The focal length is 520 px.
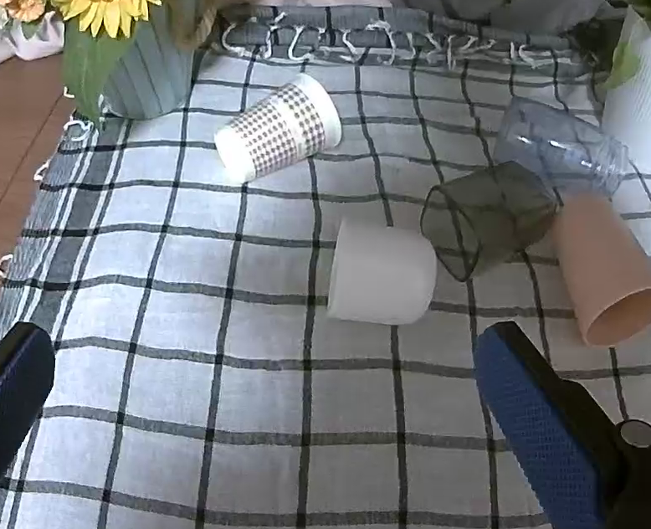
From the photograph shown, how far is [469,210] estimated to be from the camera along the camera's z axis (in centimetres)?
36.7

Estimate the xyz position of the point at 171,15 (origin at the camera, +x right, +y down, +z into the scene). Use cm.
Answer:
(-13.0, -21.2, 39.1)

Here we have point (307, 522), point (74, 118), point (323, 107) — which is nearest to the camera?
point (307, 522)

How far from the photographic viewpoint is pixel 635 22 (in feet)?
1.294

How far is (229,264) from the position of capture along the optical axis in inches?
15.12

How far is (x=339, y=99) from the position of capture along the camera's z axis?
517 mm

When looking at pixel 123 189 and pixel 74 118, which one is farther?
pixel 74 118

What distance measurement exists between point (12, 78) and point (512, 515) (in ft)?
2.268

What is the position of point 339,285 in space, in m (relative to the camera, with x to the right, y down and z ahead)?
(0.009, 0.013, 0.319)

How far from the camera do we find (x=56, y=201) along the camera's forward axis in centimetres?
40.9

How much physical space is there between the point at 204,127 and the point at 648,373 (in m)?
0.459

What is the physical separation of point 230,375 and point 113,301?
105 millimetres

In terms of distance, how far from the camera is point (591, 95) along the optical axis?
552mm

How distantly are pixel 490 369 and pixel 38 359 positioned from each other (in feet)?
0.315

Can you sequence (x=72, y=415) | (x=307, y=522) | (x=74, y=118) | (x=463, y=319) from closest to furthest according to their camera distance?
(x=307, y=522) → (x=72, y=415) → (x=463, y=319) → (x=74, y=118)

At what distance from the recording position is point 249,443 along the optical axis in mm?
308

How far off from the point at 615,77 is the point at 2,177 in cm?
60.2

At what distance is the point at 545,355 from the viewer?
35.6 centimetres

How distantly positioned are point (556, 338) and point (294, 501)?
8.74 inches

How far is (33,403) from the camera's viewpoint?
92 mm

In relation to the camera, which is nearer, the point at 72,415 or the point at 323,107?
the point at 72,415

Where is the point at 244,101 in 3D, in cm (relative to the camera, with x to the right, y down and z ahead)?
(-8.2, -16.6, 50.5)

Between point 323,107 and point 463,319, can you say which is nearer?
point 463,319
